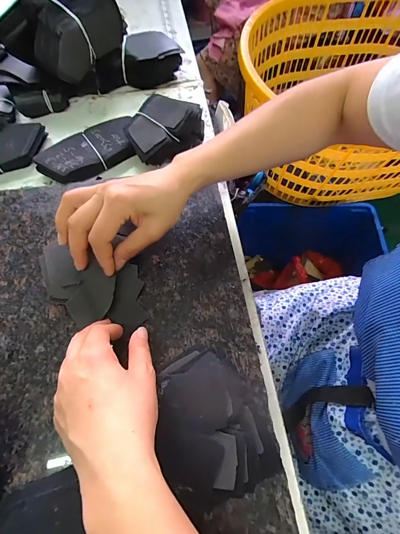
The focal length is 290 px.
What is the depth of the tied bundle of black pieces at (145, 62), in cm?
51.9
